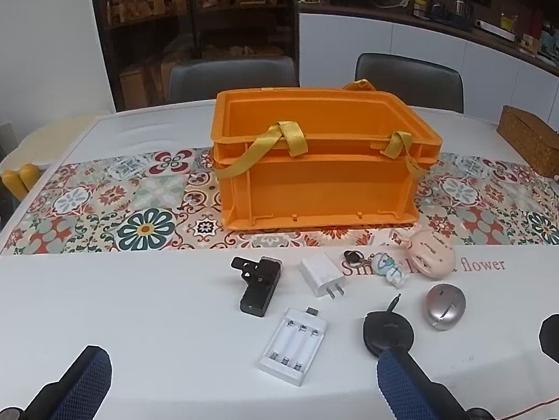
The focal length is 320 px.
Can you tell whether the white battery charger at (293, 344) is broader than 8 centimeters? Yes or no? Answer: No
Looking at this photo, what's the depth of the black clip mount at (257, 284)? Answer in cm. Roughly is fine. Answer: 35 centimeters
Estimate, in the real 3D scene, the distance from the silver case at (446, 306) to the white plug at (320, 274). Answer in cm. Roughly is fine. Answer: 15 centimeters
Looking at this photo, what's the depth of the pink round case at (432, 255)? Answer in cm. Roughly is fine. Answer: 35 centimeters
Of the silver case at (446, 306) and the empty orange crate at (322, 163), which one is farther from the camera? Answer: The empty orange crate
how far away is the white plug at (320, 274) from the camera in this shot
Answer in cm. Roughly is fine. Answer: 36 centimeters
